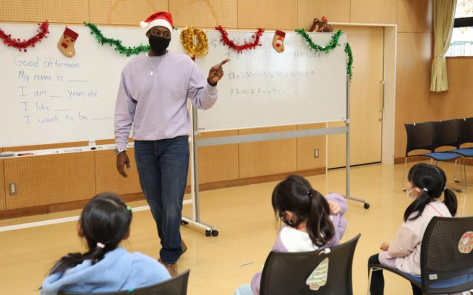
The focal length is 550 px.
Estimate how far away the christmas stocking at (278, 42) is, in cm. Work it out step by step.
Edge pixels: (280, 30), (278, 52)
Real span: about 22.1 cm
Apparent span = sqrt((280 - 278)^2 + (52 - 30)^2) = 22 px
Depth = focal length * real span / apparent span = 550 * 22.1 / 22 = 552.5 cm
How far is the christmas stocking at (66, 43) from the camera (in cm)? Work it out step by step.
Edge pixels: (75, 31), (63, 54)
Real span: about 20.6 cm
Apparent span = sqrt((75 - 63)^2 + (54 - 31)^2) = 26 px
Depth = focal length * real span / apparent span = 550 * 20.6 / 26 = 435.8 cm
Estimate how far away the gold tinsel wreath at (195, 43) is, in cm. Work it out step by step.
Edge pixels: (193, 27), (193, 59)
Real span: about 27.8 cm
Apparent span = 59 - 27 = 32 px
Depth = focal length * real span / apparent span = 550 * 27.8 / 32 = 477.8 cm
